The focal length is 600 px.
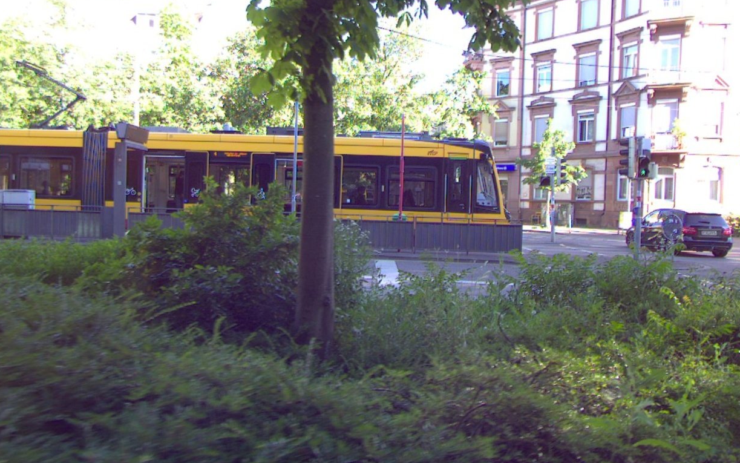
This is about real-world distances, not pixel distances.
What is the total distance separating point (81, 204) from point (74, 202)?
0.76 ft

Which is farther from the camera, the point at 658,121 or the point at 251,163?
the point at 658,121

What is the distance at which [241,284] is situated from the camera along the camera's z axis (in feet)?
15.8

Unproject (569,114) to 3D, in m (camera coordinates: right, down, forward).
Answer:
(13.44, -7.66, 41.24)

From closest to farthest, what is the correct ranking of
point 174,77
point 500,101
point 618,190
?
point 174,77 → point 618,190 → point 500,101

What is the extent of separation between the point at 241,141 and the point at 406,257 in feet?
21.3

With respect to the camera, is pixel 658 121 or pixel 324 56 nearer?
pixel 324 56

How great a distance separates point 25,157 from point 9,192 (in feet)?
16.6

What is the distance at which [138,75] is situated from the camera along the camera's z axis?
1522 inches

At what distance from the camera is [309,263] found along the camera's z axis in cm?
433

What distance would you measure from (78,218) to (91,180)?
2393mm

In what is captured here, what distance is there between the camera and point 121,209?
52.3 feet

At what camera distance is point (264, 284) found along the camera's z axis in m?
5.56

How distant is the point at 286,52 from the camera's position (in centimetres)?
404

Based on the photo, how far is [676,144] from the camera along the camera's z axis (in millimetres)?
34869

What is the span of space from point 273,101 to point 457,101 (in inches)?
1576

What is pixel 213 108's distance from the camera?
3255 centimetres

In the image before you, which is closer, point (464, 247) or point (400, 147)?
point (464, 247)

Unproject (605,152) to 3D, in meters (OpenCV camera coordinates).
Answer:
(15.03, -4.84, 39.03)

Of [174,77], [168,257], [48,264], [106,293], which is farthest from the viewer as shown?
[174,77]

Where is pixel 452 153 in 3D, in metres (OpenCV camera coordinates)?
(2.49, -2.28, 18.20)

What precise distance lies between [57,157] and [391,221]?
1267 cm

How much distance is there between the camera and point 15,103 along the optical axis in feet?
107
